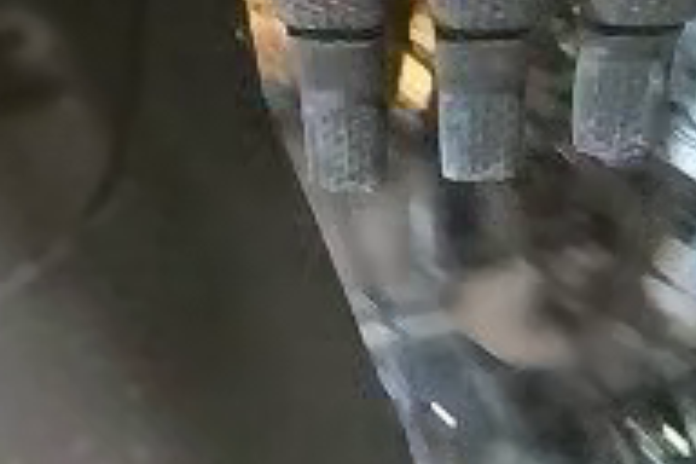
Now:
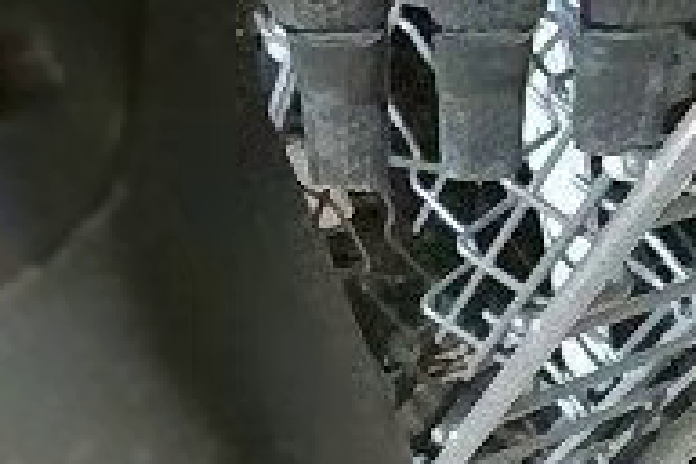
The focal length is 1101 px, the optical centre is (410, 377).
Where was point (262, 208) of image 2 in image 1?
on the gripper
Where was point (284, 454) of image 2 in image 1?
on the gripper
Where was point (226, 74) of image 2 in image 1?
on the gripper
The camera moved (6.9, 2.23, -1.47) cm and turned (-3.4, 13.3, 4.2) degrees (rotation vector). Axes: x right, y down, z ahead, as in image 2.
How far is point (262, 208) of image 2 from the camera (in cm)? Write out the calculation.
Match in image 1: it moves with the camera, so can't triangulate
Depth by eye ≈ 6.8 cm
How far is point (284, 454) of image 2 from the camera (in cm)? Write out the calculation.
Match in image 1: it moves with the camera, so can't triangulate
Depth by eye ≈ 7.4 cm
